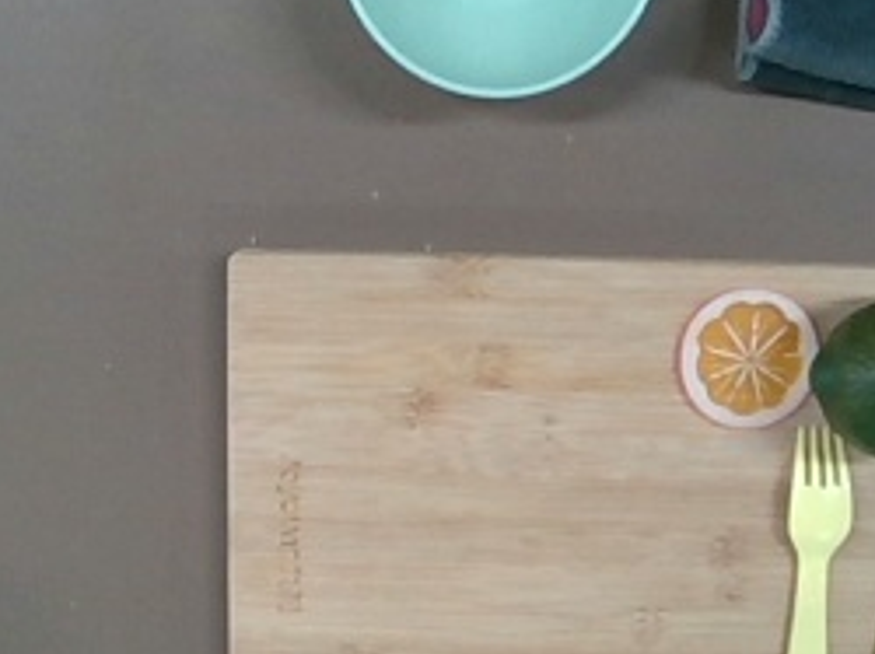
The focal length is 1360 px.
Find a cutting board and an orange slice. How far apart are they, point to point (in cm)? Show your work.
Cutting board: pixel (512, 575), depth ≈ 57.8 cm
Orange slice: pixel (750, 340), depth ≈ 55.2 cm
Gap in the image plane ≈ 13.8 cm
Depth gap = 57.8 − 55.2 = 2.6 cm
Total distance = √(gap in the image plane² + depth gap²) = √(13.8² + 2.6²) = 14.0 cm
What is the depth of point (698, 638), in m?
0.580
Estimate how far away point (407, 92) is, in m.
0.557
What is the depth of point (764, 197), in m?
0.560
